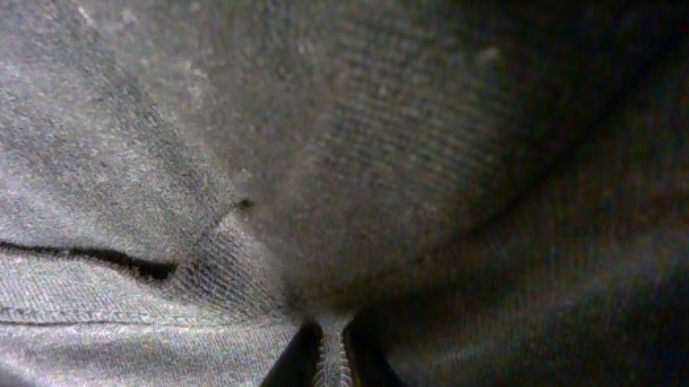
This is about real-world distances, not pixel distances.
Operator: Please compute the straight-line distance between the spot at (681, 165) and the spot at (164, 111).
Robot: Straight line: 8.8cm.
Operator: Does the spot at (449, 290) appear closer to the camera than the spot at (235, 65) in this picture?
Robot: nope
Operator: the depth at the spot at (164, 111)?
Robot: 8.0cm, roughly.
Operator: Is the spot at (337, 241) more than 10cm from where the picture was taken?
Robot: nope
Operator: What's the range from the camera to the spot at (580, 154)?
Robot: Its depth is about 7.1cm.
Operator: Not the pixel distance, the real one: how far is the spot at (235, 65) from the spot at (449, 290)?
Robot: Close to 6.1cm.
